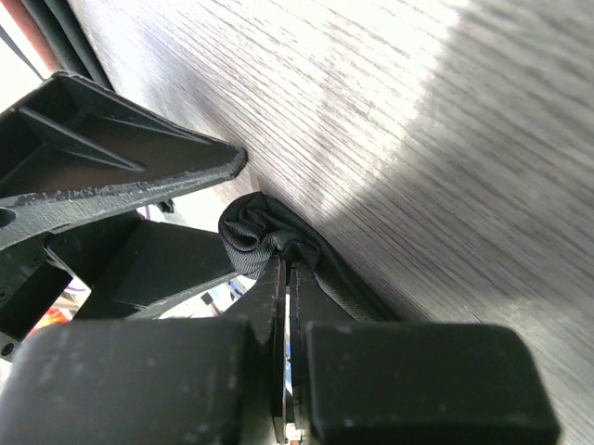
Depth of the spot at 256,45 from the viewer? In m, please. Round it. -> Somewhere near 0.09m.
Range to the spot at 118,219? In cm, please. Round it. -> Somewhere near 20cm.
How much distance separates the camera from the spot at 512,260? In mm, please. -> It's about 70mm away.
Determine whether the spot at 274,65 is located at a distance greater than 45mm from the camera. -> yes
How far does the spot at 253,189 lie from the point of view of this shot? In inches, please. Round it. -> Close to 6in.
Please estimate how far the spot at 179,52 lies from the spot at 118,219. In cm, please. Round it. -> About 10cm.
